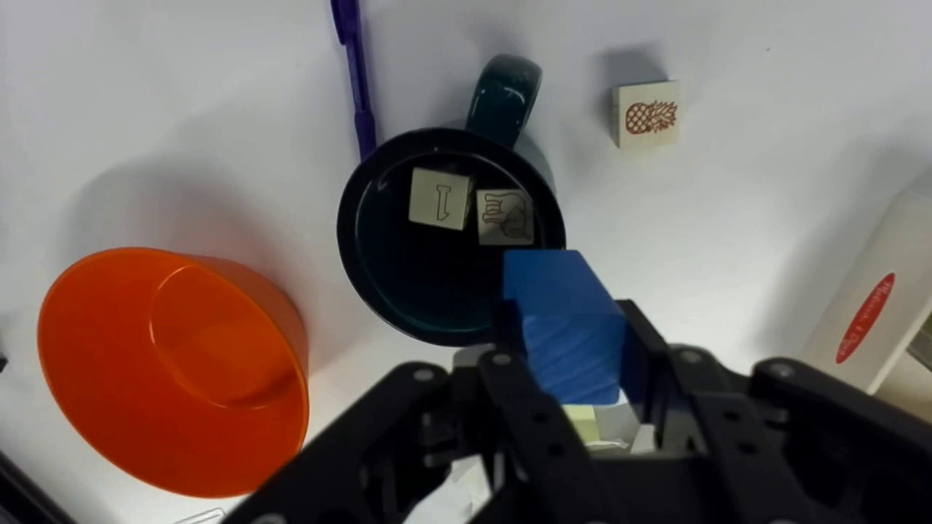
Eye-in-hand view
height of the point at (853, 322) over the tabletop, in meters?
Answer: 0.027 m.
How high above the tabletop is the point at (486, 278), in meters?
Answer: 0.041 m.
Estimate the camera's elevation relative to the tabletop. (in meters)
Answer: 0.315 m.
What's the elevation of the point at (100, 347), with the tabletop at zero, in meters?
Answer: 0.036 m.
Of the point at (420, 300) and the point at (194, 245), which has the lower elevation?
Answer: The point at (194, 245).
